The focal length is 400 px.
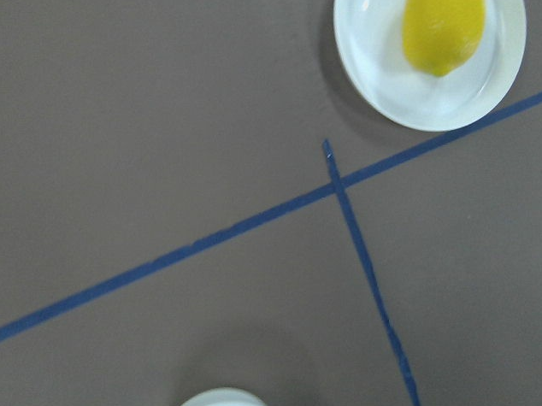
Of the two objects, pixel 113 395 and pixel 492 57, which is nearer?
pixel 113 395

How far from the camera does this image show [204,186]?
0.322 meters

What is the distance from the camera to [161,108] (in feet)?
1.041

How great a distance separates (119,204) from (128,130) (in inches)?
2.33

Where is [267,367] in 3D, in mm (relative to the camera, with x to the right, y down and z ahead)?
(-3, 139, 336)

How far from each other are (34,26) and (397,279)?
0.363m

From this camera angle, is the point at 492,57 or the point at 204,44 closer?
the point at 204,44

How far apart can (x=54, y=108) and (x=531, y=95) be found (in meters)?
0.417

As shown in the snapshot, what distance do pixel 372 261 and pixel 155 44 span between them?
257mm

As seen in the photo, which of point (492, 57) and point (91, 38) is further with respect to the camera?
point (492, 57)

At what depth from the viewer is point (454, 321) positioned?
14.28 inches

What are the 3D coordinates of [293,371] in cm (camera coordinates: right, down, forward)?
(1.9, 14.4, 33.9)

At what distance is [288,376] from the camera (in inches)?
13.33

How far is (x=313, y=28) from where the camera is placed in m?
0.337

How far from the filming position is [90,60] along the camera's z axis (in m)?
0.309

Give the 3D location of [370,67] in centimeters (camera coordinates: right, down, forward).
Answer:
(8.6, -11.7, 34.3)

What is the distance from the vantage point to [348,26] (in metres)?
0.335

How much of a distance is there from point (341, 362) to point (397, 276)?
0.298 feet

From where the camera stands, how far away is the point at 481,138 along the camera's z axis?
0.365 m

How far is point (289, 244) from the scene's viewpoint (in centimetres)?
33.7

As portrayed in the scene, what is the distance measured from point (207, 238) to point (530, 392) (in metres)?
0.345
